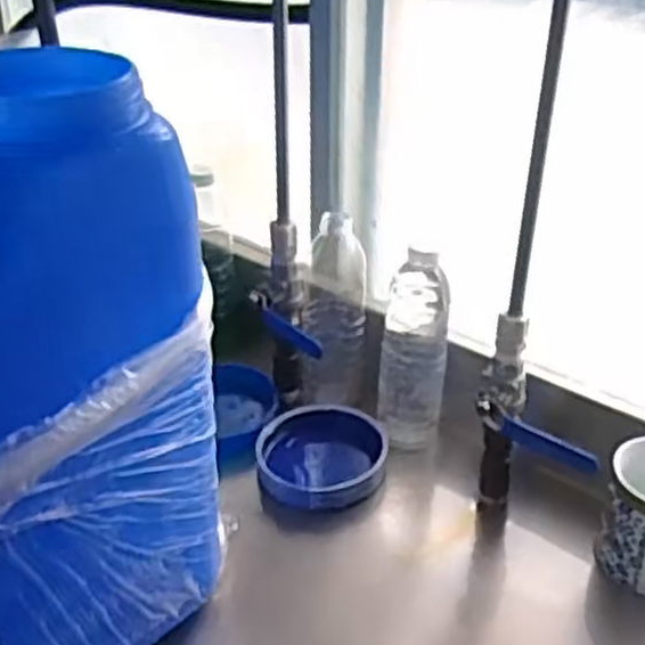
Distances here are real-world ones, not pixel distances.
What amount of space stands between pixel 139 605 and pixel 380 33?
587 millimetres

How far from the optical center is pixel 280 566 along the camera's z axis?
34.75 inches

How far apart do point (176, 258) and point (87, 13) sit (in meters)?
0.761

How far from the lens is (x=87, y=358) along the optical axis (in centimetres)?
51.1

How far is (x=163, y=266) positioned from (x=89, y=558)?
0.614ft

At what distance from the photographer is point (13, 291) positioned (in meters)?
0.477

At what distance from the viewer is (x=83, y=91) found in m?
0.524

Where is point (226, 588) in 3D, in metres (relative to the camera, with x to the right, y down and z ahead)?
(-0.077, 0.217, 0.747)

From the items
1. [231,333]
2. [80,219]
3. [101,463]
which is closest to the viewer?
[80,219]

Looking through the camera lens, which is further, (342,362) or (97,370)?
(342,362)

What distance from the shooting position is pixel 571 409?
84.7 centimetres

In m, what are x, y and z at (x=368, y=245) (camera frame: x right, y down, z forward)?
(0.052, -0.087, 0.992)

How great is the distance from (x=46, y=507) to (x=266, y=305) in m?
0.357

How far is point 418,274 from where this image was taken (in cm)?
79.8

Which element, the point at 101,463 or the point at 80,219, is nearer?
the point at 80,219

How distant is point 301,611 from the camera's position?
34.50 inches

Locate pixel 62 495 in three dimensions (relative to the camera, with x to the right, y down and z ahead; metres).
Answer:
(-0.149, 0.099, 0.535)

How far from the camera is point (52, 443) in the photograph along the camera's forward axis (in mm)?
489

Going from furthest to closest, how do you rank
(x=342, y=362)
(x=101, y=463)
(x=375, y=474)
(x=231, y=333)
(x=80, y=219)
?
(x=231, y=333), (x=342, y=362), (x=375, y=474), (x=101, y=463), (x=80, y=219)

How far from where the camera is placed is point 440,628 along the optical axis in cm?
89.2

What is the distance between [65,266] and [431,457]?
500mm

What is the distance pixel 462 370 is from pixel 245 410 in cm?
22.7

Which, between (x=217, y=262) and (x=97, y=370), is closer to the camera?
(x=97, y=370)
